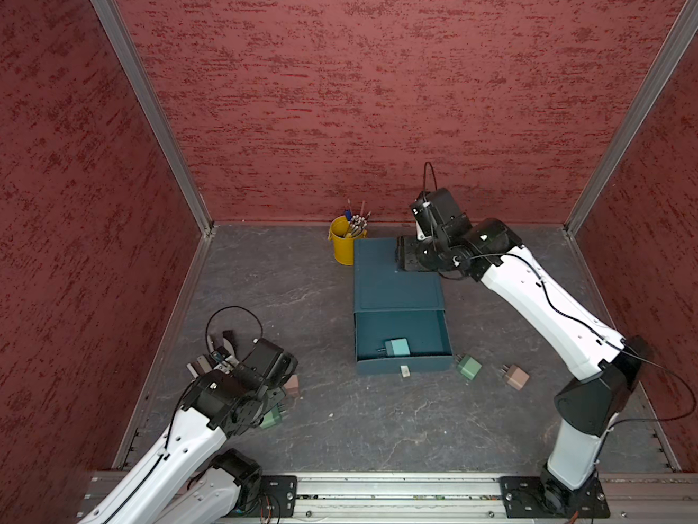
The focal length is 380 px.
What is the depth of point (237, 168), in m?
1.112
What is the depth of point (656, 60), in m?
0.871
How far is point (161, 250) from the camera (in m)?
1.014
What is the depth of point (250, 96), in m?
0.938
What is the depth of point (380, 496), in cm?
76.8
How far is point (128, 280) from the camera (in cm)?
87.7
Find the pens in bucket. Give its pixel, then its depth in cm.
(359, 223), 100.4 cm
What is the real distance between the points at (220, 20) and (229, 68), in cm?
9.9
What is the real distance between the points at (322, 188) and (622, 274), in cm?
87.3
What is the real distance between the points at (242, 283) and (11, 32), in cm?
67.7
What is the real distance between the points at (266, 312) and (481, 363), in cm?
56.5
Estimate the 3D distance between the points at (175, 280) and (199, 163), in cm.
34.1
